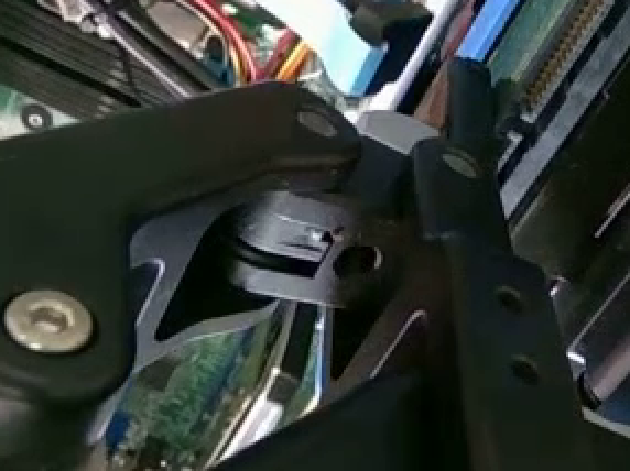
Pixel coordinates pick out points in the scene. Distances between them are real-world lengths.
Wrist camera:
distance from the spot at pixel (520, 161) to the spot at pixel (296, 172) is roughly 4.6 centimetres
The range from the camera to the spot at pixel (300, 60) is 25.6 centimetres.
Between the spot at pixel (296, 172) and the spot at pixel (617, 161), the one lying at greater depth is the spot at pixel (617, 161).
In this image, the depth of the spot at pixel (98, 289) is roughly 7.8 centimetres.
